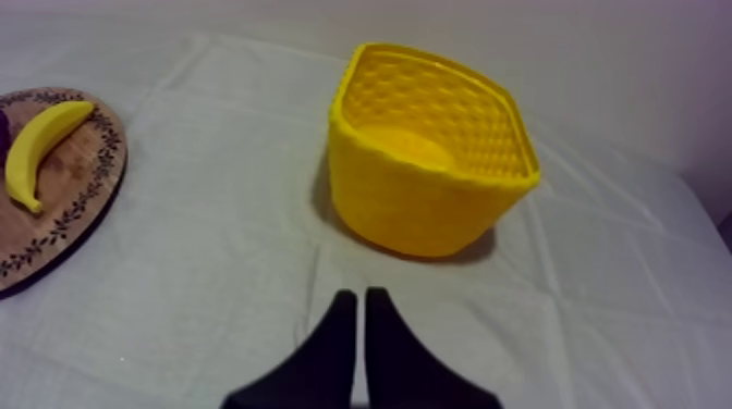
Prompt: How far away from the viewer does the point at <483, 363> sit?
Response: 307 millimeters.

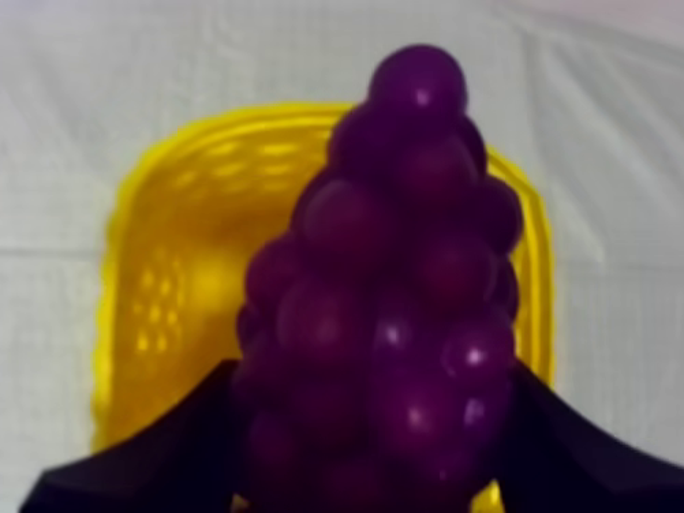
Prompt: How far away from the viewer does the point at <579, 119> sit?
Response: 341 millimeters.

